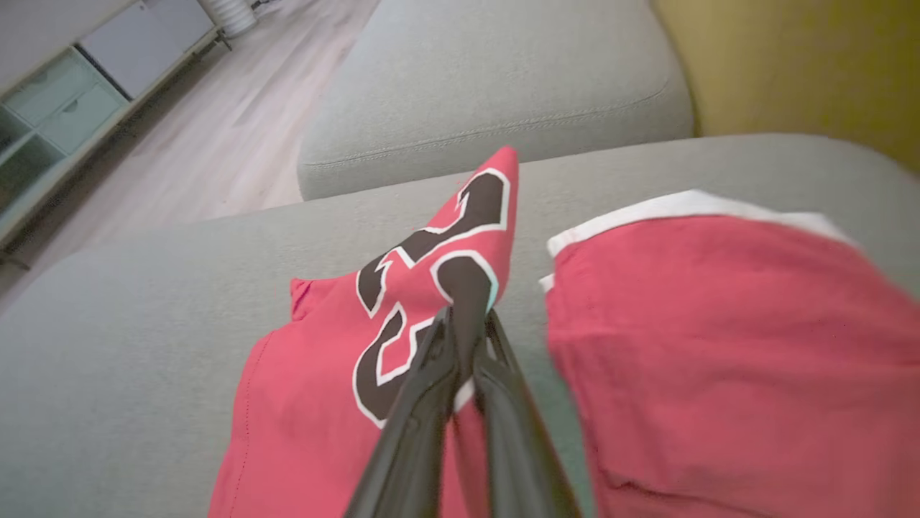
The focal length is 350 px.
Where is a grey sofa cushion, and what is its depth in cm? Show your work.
Location: (471, 76)
Edges: (319, 104), (668, 46)
Span in the image = sqrt((668 - 319)^2 + (104 - 46)^2) = 354 px
Physical span ≈ 49.7 cm
Distance from the camera = focal length * physical span / span in the image = 350 * 49.7 / 354 = 49.1 cm
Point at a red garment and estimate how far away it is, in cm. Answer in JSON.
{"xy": [276, 477], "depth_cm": 18.2}
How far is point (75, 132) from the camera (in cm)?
156.3
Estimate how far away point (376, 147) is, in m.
0.471
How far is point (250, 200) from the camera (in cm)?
115.6
